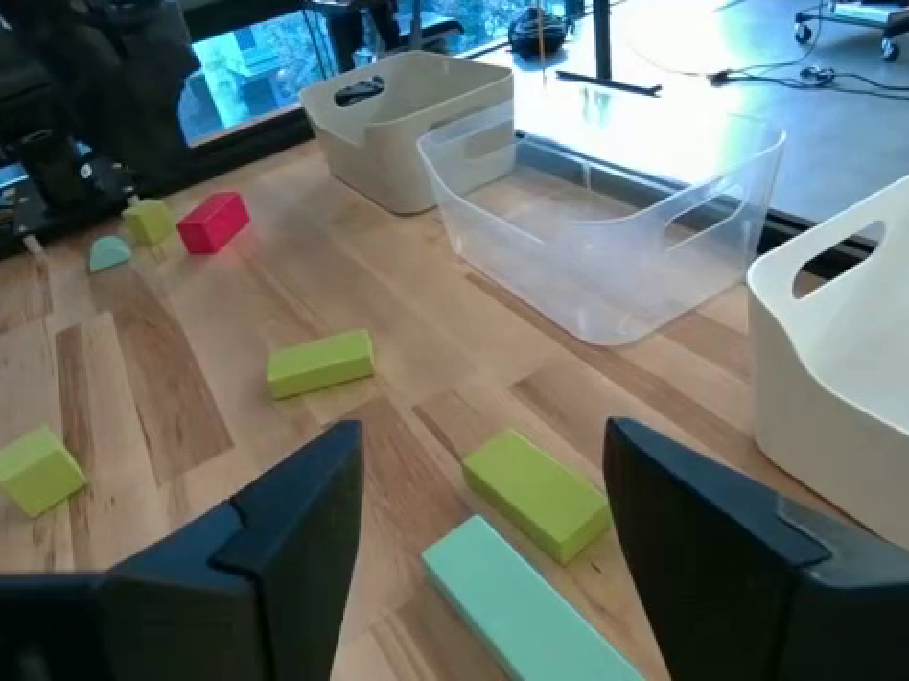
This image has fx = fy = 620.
Under the convention that brightness falls off with distance from the lens in a depth image, which object shows up more brightly, the small yellow-green block at (x=325, y=363) or the teal block at (x=549, y=649)? -> The teal block
From the camera's view, a person staring at the teal block at (x=549, y=649) hears 'look at the small yellow-green block at (x=325, y=363)'. Which way do they turn, left or right? -> Left
A curtain drawn sideways across the camera's view hides the small yellow-green block at (x=325, y=363) sooner than the teal block at (x=549, y=649). Was it drawn from the right or left? -> Left
Suppose a lens blur is added that grows stronger with distance from the camera. Which of the small yellow-green block at (x=325, y=363) or the teal block at (x=549, y=649) would be more blurred? -> The small yellow-green block
